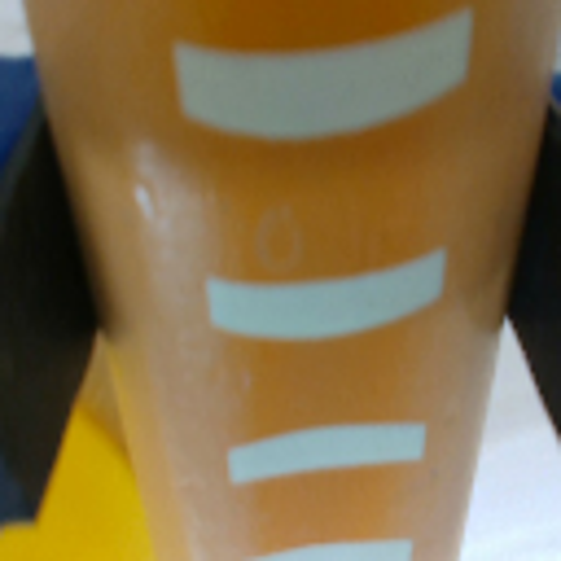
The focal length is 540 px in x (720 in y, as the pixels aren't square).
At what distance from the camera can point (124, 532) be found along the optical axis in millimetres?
126

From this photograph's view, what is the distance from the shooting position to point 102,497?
0.395ft

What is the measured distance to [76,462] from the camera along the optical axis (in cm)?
11.4

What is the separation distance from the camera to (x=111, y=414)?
0.351ft

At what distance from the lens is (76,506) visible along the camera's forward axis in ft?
0.398

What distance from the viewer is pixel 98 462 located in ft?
0.375
